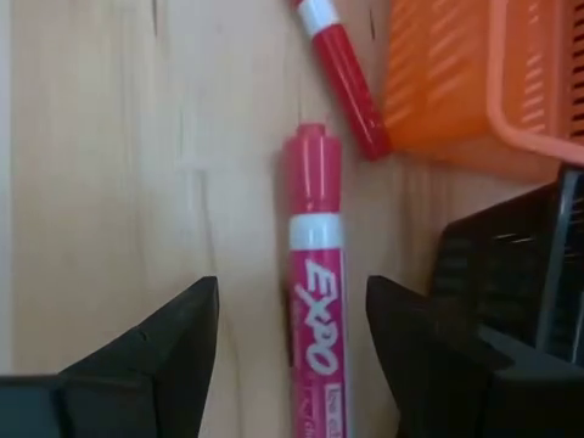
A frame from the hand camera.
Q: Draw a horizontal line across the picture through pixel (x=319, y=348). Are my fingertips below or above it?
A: In the picture, the fingertips are above pixel (x=319, y=348).
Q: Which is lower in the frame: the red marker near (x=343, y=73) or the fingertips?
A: The fingertips are lower in the frame.
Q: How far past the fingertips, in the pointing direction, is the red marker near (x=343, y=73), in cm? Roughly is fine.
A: About 4cm.
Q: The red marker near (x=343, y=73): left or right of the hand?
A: The answer is right.
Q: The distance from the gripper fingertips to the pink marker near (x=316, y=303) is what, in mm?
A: Roughly 12mm.
